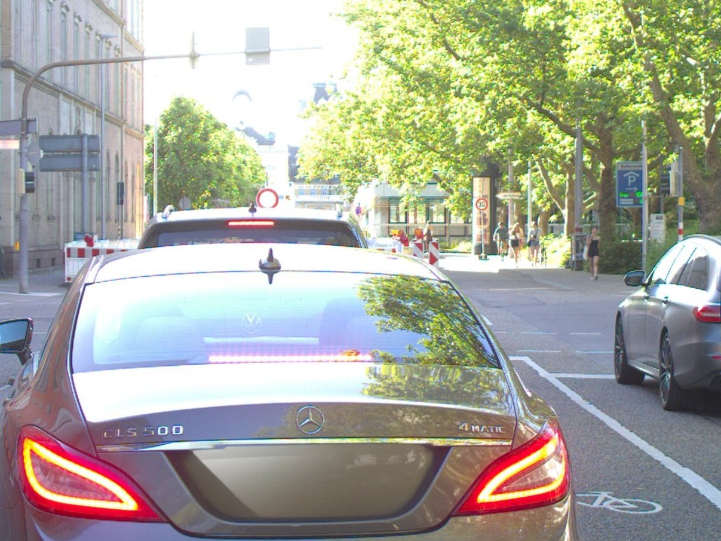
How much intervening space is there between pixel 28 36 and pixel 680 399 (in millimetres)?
41941

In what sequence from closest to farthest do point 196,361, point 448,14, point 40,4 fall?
1. point 196,361
2. point 40,4
3. point 448,14

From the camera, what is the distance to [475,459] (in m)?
5.84

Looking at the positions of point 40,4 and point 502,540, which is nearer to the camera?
point 502,540

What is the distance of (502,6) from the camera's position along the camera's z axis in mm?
65439

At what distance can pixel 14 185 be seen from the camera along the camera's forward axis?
56113mm

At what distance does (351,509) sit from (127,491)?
2.07ft

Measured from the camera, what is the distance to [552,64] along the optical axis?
215 feet

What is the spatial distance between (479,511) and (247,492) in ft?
2.19

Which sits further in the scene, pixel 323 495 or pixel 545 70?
pixel 545 70

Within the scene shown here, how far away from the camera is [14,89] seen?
5618cm

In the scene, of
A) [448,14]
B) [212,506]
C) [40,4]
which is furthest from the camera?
[448,14]

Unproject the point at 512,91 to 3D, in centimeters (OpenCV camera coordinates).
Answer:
(587, -687, 7893)

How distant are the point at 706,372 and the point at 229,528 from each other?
11028 millimetres

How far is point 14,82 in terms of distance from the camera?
56.1 m

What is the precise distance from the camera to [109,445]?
5.66 meters

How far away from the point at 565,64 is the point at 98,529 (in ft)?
201

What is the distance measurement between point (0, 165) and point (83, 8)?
15.6 metres

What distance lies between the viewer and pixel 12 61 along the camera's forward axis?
5528 cm

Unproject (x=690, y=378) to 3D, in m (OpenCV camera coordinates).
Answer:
(2.70, 0.88, 16.78)

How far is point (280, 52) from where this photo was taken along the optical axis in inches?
1887

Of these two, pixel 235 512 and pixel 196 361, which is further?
pixel 196 361

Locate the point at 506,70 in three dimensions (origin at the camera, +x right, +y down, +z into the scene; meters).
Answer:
(4.80, -6.53, 67.16)
